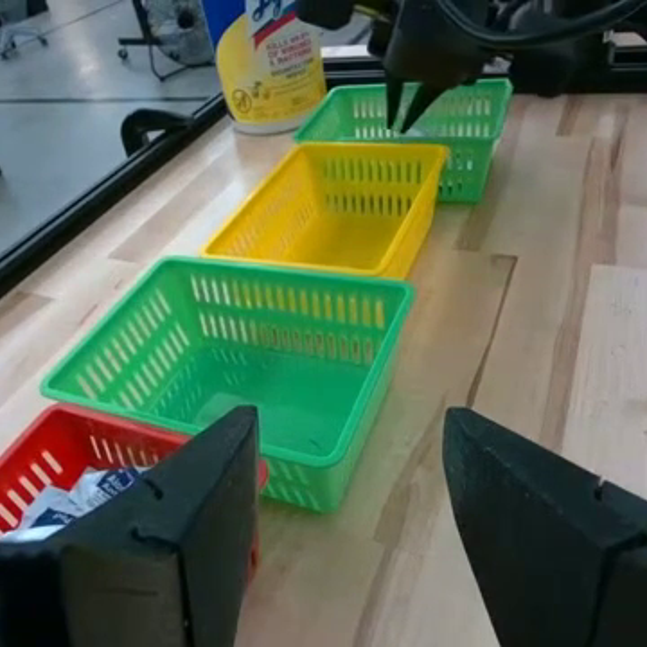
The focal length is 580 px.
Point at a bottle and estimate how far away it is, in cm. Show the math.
Pixel: (268, 56)
Opposite edges: (218, 71), (318, 51)
Size in pixels = √((318 - 218)² + (71 - 51)²) = 102 px
Physical size ≈ 10.1 cm
Depth = focal length × physical size / size in pixels = 580 × 10.1 / 102 = 57.4 cm
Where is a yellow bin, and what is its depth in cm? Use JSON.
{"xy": [336, 214], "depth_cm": 44.3}
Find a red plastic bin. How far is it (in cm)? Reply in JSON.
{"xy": [76, 439], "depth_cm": 26.1}
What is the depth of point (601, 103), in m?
0.526
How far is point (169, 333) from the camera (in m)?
0.340
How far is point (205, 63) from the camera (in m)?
3.694
